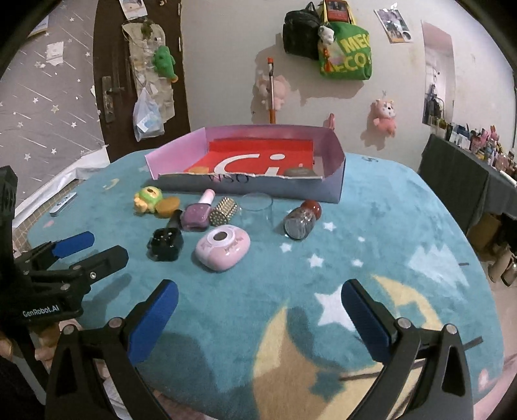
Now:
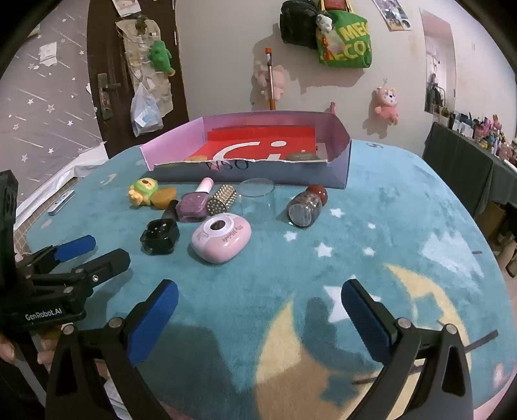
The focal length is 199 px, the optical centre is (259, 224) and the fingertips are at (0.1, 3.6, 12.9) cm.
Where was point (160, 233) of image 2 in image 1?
[166, 241]
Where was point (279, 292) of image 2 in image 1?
[274, 298]
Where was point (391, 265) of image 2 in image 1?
[377, 275]
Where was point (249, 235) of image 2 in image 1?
[248, 246]
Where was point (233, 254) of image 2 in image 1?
[234, 263]
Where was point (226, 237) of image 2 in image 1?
[228, 247]
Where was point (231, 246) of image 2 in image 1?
[232, 255]
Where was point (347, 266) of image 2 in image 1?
[337, 275]
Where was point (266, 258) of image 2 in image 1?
[263, 267]
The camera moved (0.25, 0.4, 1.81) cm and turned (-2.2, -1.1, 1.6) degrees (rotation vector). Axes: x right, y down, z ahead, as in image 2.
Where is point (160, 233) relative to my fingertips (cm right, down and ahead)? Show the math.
Match in image 1: (166, 241)
Lens distortion: too large to triangulate
Estimated depth: about 17.3 cm
Right of the camera: about -9.4 cm
Down from the camera: about 0.9 cm
From the fingertips = (right, down, depth) - fingertips = (-9.4, 0.9, 17.3) - (0.1, 3.6, 12.9) = (-9.5, -2.7, 4.4) cm
Between the fingers? no
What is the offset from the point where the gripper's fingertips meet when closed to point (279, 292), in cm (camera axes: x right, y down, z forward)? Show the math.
Match in image 1: (274, 298)
Lens distortion: small
Without the rotation = (274, 298) rotated by (2.2, 1.1, -1.6) degrees = (280, 289)
Disparity in y = 289 - 292 = -3 px, too small to triangulate
Estimated depth: about 13.9 cm
Right of the camera: about 1.5 cm
Down from the camera: about 5.0 cm
From the fingertips = (right, down, depth) - fingertips = (1.5, 5.0, 13.9) - (0.1, 3.6, 12.9) = (1.4, 1.4, 1.0) cm
Between the fingers? maybe
